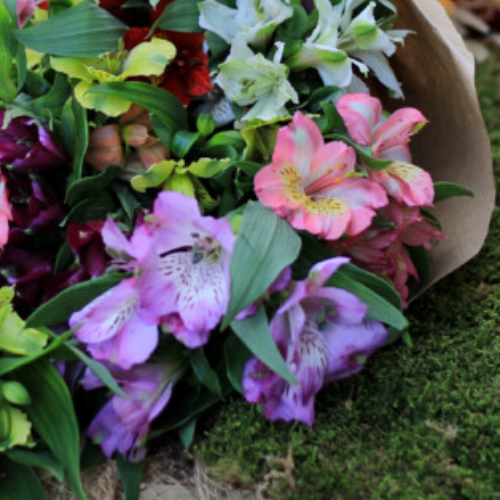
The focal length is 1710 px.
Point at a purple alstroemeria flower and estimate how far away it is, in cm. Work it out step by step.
Location: (312, 346)
Opposite edges: (266, 417), (347, 258)
Apparent size = √((347 - 266)² + (417 - 258)²) = 178 px
Actual size ≈ 6.9 cm
Depth = focal length · actual size / apparent size = 1710 · 6.9 / 178 = 66.3 cm
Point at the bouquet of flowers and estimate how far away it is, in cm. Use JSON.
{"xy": [21, 185], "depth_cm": 68.4}
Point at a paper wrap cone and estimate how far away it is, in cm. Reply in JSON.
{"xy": [448, 123], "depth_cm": 74.1}
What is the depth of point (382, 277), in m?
0.676
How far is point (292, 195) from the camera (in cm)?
65.9
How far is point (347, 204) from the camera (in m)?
0.659
